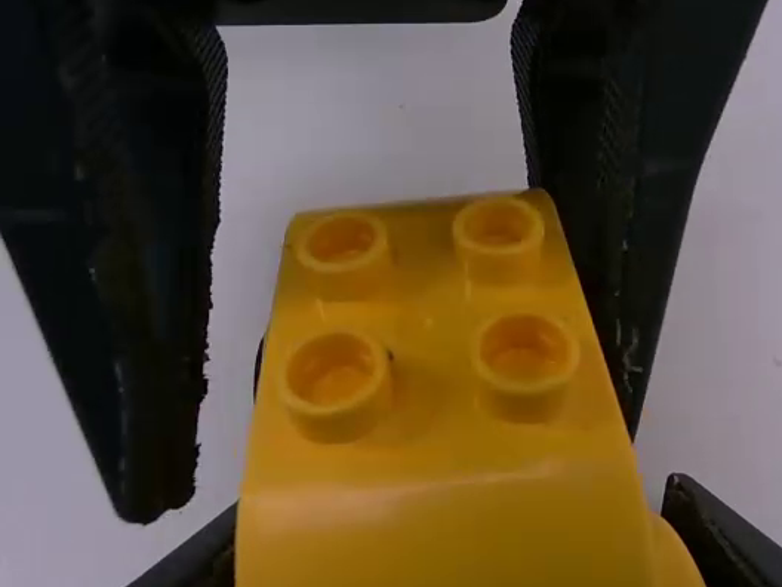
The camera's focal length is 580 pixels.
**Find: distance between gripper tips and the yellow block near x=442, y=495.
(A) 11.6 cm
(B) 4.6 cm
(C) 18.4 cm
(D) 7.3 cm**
(B) 4.6 cm

